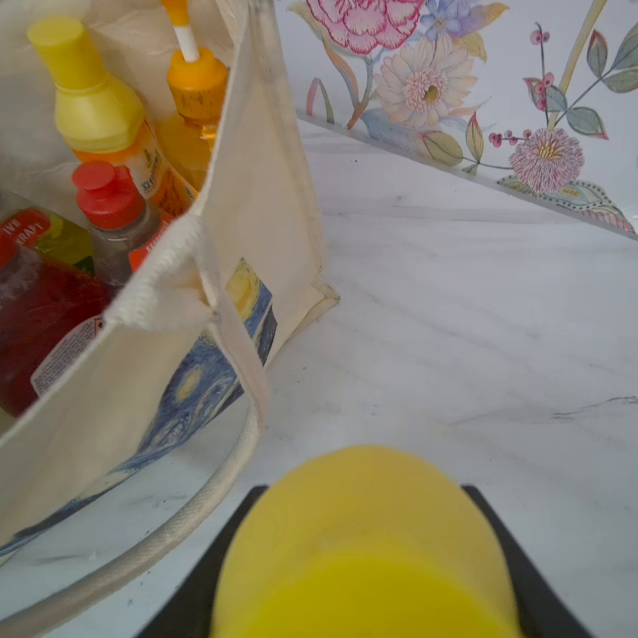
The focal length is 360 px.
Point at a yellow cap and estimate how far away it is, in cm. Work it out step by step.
Pixel: (59, 38)
Endpoints: (45, 65), (90, 40)
Size in pixels = sqrt((90 - 45)**2 + (65 - 40)**2) = 51 px
Actual size ~ 2.7 cm
Depth = focal length * actual size / size in pixels = 360 * 2.7 / 51 = 19.1 cm
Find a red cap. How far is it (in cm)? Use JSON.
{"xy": [109, 198], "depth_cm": 19.3}
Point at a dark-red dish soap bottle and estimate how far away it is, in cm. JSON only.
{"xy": [31, 307], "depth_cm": 19.6}
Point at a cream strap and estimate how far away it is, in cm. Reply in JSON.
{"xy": [158, 304], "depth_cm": 10.3}
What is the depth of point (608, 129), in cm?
43.6
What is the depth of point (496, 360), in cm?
37.3
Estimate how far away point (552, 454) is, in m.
0.330
